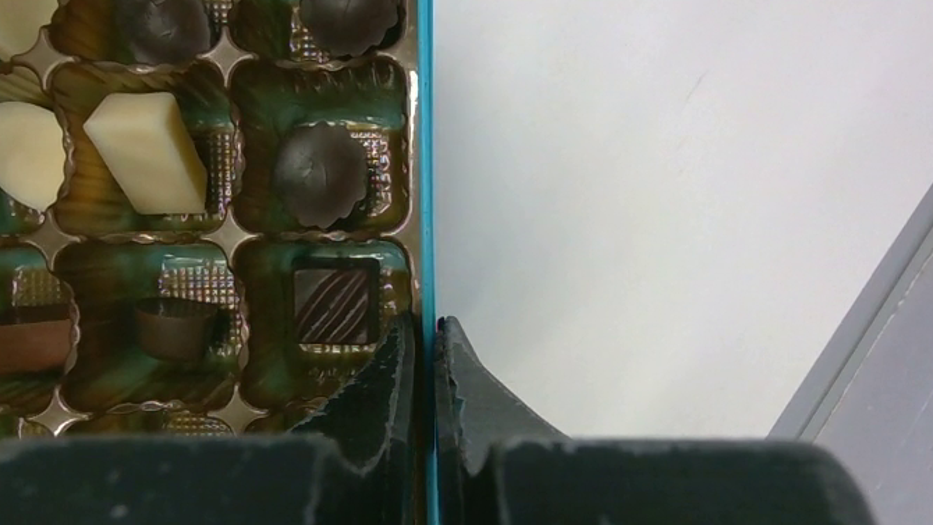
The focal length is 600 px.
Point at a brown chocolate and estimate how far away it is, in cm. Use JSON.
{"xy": [20, 341], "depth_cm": 16.7}
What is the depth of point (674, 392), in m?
0.303
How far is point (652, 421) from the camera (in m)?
0.299
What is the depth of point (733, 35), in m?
0.313
